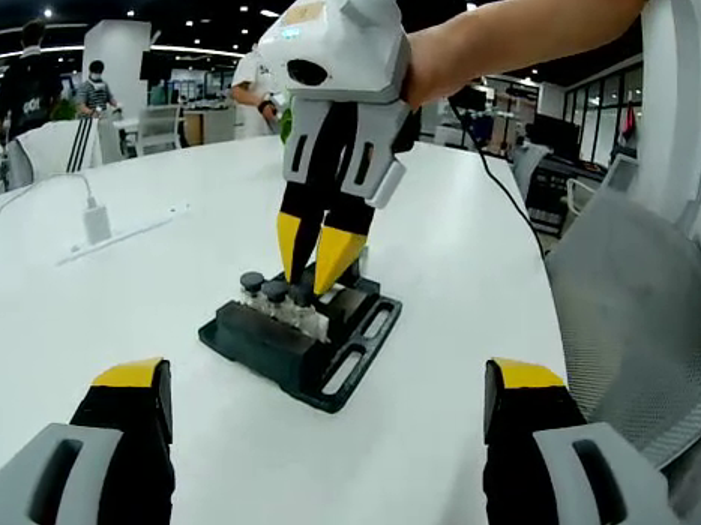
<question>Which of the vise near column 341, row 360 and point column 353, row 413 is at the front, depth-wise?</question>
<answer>Pretty sure it's point column 353, row 413.</answer>
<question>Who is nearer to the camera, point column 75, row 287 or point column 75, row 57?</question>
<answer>It's point column 75, row 287.</answer>
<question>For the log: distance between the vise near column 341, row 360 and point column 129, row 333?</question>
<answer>Roughly 0.188 metres.</answer>
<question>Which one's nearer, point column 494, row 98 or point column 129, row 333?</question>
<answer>Point column 129, row 333 is closer.</answer>
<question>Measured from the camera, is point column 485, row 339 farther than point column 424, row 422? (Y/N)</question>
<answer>Y</answer>
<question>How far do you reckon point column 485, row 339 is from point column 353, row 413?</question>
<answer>roughly 0.157 metres</answer>
